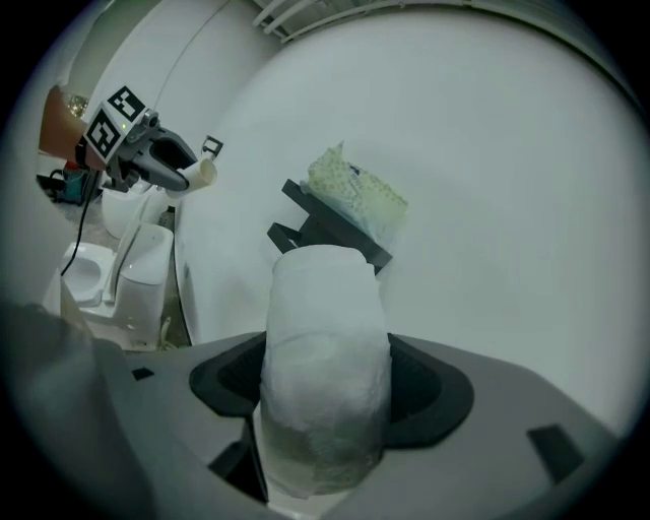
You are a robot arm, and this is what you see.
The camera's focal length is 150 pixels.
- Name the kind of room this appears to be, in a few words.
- a bathroom with a toilet
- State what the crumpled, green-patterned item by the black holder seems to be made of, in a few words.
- thin, translucent plastic film
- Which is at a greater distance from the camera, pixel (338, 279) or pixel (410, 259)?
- Pixel (410, 259), I'd say.
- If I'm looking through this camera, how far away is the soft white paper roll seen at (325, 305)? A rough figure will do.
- Around 7 cm.
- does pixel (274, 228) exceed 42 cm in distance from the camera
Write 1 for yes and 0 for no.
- 0
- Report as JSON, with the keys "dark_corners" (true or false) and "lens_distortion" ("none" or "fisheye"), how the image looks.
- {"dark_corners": true, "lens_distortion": "fisheye"}
